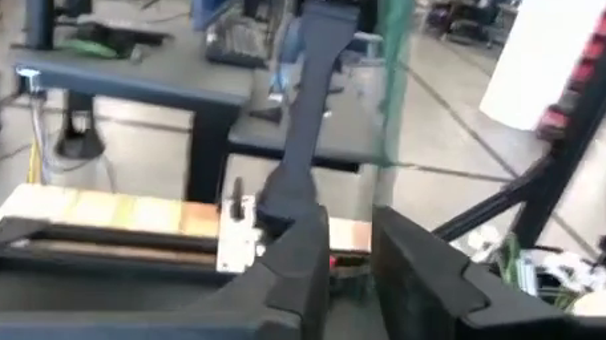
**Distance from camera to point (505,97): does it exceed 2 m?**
Yes

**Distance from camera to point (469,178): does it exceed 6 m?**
No

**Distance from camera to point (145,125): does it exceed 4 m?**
No

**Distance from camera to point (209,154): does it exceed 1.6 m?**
No

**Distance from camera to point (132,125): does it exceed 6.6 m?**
No

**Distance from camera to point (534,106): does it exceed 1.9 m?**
Yes

